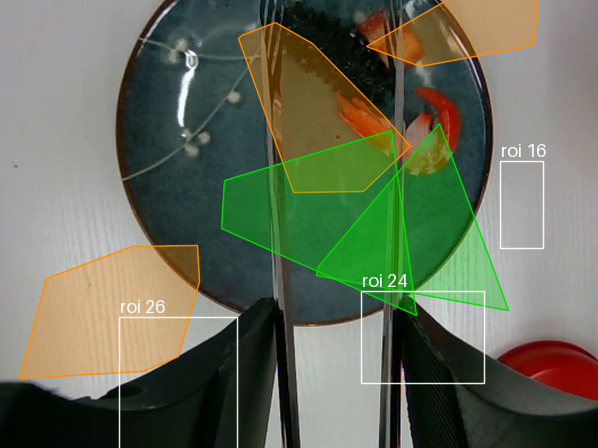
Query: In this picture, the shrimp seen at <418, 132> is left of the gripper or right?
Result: right
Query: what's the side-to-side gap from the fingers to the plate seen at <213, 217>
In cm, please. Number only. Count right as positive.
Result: -7.4
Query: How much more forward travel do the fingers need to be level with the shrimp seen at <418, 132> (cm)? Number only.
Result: 13.6
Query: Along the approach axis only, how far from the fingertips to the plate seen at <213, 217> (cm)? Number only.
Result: 10.5
